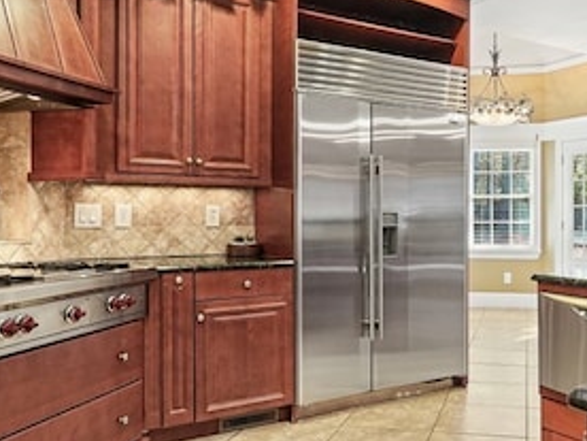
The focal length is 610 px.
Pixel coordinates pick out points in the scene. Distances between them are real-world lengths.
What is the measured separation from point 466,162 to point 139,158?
6.24 feet

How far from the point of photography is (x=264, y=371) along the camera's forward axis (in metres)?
3.27

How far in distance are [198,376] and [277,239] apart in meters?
0.82

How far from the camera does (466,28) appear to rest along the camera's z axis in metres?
3.86

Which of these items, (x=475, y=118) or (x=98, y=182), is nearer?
(x=98, y=182)

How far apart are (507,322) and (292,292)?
3.57 m

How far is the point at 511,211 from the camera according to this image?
700cm

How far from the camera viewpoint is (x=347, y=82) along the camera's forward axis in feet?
11.2

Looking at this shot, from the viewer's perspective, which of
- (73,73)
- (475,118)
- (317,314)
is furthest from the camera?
(475,118)

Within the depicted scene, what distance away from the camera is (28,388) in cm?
244

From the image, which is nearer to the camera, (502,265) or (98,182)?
(98,182)

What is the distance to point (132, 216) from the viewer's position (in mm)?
3555

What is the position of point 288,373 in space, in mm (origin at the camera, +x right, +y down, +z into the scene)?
(-1, 819, 3317)

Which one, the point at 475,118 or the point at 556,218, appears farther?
the point at 556,218

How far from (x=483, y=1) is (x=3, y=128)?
3.00 meters

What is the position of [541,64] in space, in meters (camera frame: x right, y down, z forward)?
(2.93, -1.84, 6.73)

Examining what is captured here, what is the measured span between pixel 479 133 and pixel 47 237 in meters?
5.21

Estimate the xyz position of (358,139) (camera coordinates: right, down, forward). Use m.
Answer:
(0.39, -0.46, 3.43)

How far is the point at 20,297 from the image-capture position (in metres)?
2.38

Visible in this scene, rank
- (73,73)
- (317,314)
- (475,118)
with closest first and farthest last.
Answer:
(73,73) → (317,314) → (475,118)

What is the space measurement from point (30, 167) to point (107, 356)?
1.05 m

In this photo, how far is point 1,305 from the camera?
90.7 inches

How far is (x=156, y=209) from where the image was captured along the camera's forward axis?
3.62 metres
